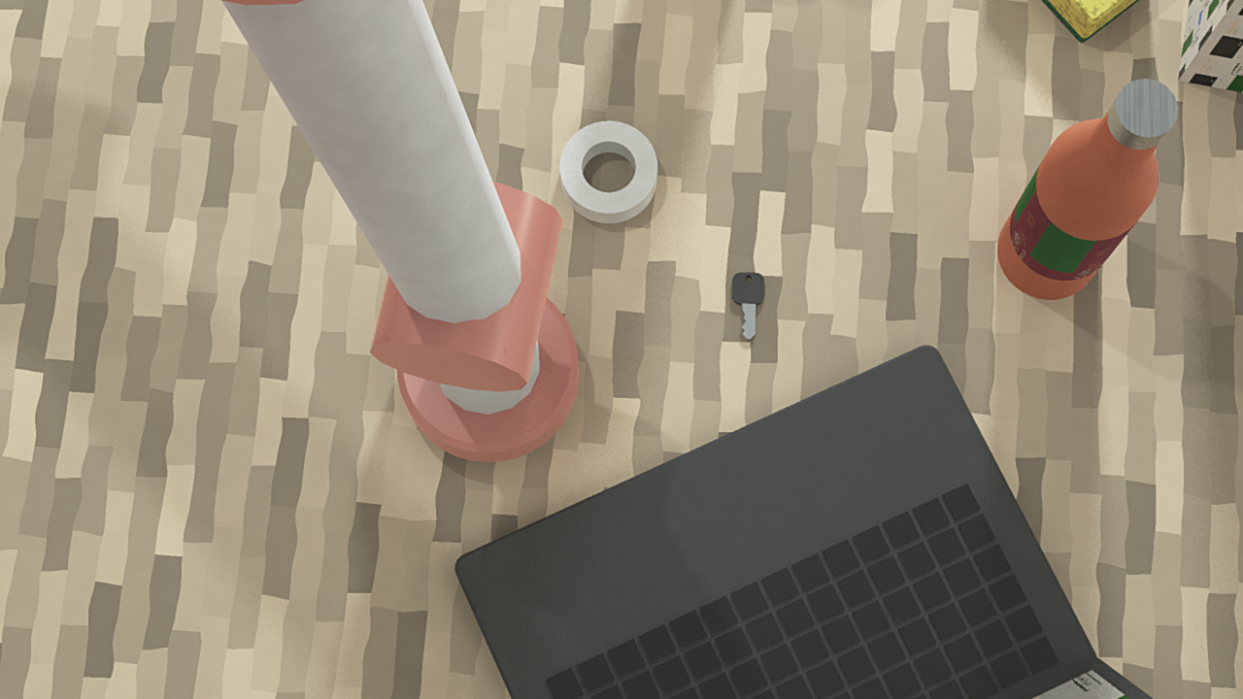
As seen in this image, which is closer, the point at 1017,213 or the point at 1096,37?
the point at 1017,213

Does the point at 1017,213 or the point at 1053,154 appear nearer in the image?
the point at 1053,154

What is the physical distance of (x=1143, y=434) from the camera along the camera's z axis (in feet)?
3.820

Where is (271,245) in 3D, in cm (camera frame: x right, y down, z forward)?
(-20.7, -6.2, 119.2)

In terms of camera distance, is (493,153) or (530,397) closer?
(530,397)

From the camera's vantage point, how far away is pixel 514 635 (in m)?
1.123

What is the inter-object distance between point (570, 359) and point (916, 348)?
0.202 metres

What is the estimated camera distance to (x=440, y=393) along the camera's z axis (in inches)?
44.64

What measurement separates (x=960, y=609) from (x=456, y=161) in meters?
0.477

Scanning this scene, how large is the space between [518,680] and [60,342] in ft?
1.098

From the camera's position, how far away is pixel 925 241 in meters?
1.194

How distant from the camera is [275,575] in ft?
3.750

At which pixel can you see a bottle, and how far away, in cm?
(1087, 194), 103.5 cm

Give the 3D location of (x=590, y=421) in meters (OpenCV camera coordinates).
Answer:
(-0.018, 0.042, 1.166)

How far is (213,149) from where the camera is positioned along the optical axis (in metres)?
1.208

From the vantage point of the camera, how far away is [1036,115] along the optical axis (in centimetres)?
121.4

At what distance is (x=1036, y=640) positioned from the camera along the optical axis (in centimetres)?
112.2

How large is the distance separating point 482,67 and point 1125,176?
1.326 feet
